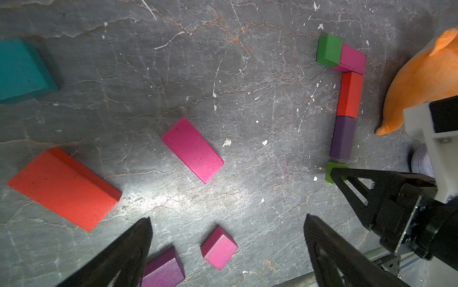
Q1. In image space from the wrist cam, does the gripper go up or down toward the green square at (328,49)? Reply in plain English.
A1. Up, in its own frame.

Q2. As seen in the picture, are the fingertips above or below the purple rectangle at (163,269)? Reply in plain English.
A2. In the picture, the fingertips are above the purple rectangle at (163,269).

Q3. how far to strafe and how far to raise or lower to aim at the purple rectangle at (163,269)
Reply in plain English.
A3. Jog 62 millimeters left and 87 millimeters down.

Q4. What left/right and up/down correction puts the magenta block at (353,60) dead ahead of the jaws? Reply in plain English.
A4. 178 millimeters right and 76 millimeters up to line up with the magenta block at (353,60).

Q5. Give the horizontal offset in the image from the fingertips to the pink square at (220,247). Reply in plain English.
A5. Around 9 millimeters left.

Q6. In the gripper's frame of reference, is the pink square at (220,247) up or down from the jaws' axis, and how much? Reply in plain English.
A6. The up/down offset of the pink square at (220,247) from the tool axis, in gripper coordinates, is 91 millimeters down.

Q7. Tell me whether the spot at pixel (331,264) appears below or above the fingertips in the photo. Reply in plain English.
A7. The spot at pixel (331,264) appears below the fingertips in the photo.

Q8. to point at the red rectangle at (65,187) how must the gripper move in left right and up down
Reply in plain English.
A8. Needs 120 millimeters left and 4 millimeters up to point at the red rectangle at (65,187).

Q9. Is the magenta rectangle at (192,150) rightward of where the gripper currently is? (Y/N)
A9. N

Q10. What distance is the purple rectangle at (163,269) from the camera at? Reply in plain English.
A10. Its depth is about 153 millimeters.

